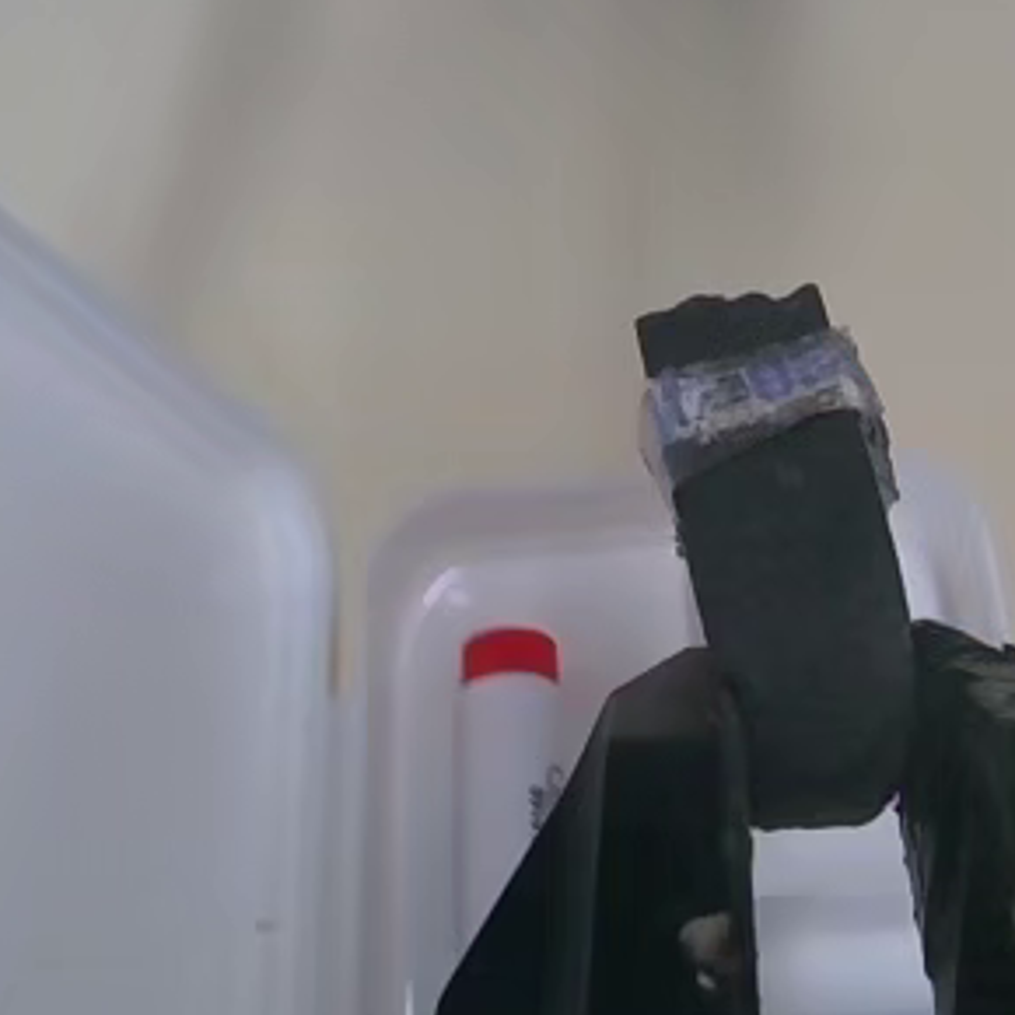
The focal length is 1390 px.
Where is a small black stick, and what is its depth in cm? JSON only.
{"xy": [771, 544], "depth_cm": 8.9}
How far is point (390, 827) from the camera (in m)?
0.198
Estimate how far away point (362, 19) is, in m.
0.281
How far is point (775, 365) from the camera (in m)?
0.087
